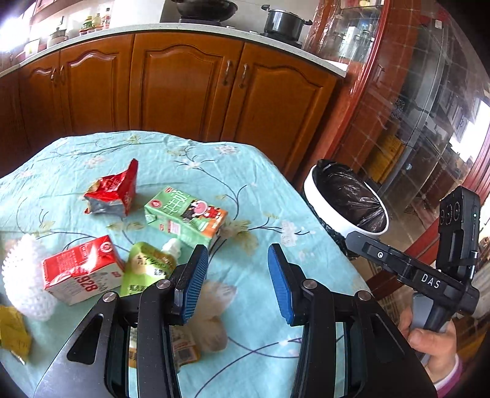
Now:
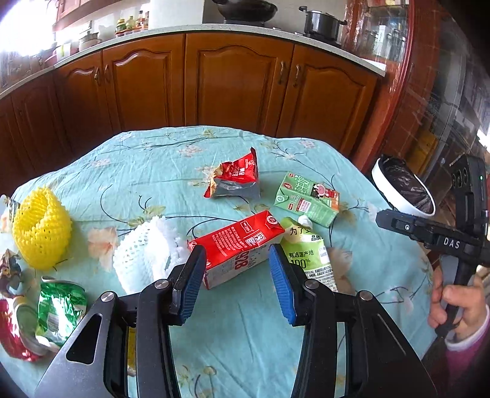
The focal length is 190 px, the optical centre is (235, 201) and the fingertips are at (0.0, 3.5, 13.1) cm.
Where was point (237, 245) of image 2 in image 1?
[72, 269]
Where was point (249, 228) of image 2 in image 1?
[85, 254]
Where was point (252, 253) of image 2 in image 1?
[96, 278]
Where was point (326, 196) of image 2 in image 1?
[204, 216]
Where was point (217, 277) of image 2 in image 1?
[68, 296]
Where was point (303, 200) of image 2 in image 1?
[170, 221]
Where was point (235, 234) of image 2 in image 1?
[73, 258]
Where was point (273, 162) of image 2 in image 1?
[171, 172]
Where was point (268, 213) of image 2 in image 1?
[107, 239]
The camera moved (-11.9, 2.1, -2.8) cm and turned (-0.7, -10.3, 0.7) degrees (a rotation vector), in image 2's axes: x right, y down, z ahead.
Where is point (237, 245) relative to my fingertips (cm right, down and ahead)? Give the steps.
In image 1: (72, 269)
Lens distortion: too large to triangulate
Depth by eye ~ 15.9 cm
Right of the camera = (x - centre x) * depth / focal length = (237 - 235) * 15.9 / 190 = 0.2 cm
Down from the camera = (y - centre y) * depth / focal length = (245 - 201) * 15.9 / 190 = 3.7 cm
Offset = (right, down, depth) - fingertips = (0.2, 3.7, 15.9) - (0.0, 3.5, 13.1) = (0.2, 0.2, 2.8) cm
Would closing now pinch that exact spot? no
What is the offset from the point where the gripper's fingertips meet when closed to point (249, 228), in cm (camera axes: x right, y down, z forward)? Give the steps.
In image 1: (85, 254)
Lens distortion: too large to triangulate
Depth by eye ~ 17.1 cm
Right of the camera = (x - centre x) * depth / focal length = (249 - 235) * 17.1 / 190 = 1.3 cm
Down from the camera = (y - centre y) * depth / focal length = (228 - 201) * 17.1 / 190 = 2.4 cm
Offset = (right, down, depth) - fingertips = (1.3, 2.4, 17.1) - (0.0, 3.5, 13.1) = (1.3, -1.1, 4.0) cm
Would closing now pinch that exact spot? no
